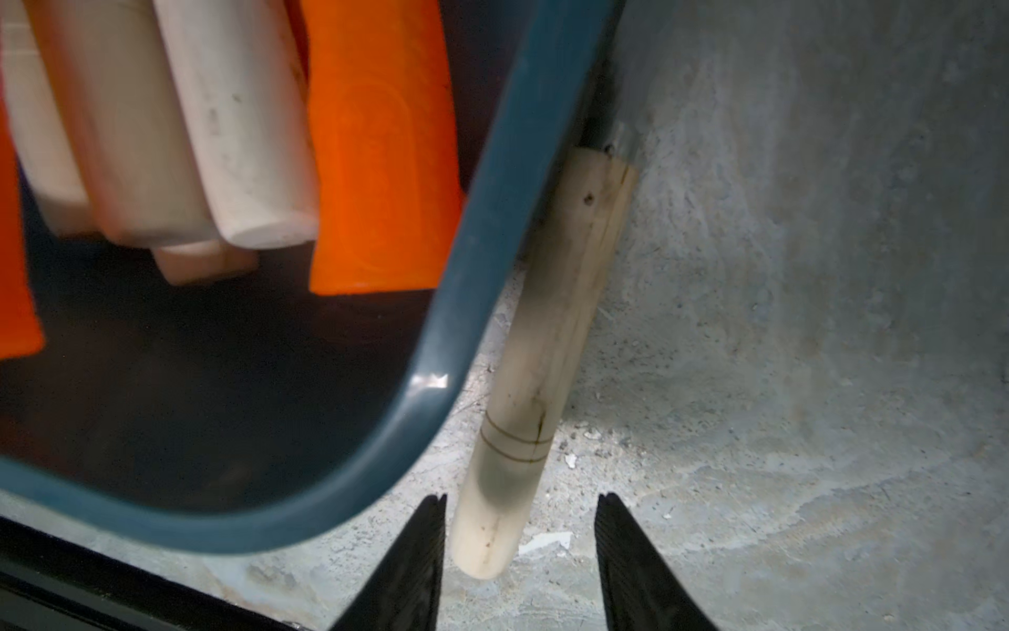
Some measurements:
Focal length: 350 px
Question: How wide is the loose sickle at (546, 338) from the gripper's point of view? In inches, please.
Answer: I'd put it at 0.9 in.

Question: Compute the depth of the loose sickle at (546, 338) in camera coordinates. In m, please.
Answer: Roughly 0.099 m from the viewpoint.

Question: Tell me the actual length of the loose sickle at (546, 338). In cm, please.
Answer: Approximately 12.4 cm.

